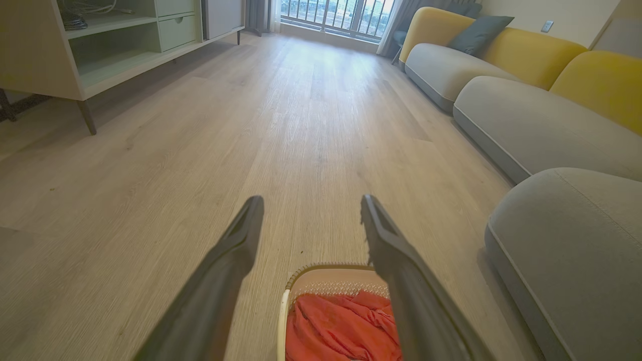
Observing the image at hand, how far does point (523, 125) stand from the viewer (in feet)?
3.718

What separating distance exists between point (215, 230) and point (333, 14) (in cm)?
412.7

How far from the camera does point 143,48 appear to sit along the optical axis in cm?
116.0

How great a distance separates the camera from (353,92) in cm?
193.8

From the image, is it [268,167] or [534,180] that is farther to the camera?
[268,167]

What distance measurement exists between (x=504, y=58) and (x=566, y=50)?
0.508m

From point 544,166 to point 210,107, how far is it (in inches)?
61.13

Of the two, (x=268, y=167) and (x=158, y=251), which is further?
(x=268, y=167)

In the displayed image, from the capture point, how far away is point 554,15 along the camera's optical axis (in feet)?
6.897

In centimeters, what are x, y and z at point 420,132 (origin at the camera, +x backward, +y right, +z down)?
(-151.2, 62.6, -24.7)

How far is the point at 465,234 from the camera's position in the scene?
834mm

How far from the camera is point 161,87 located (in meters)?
1.321

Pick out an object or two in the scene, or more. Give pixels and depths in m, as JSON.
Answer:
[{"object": "basket", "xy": [301, 278], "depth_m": 0.450}]

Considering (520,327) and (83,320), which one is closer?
(83,320)

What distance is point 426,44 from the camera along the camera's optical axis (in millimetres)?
2544

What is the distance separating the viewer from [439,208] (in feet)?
3.047

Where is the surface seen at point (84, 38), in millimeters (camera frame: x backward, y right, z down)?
(-1136, -1152, -658)

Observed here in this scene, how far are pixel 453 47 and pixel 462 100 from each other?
1329 millimetres
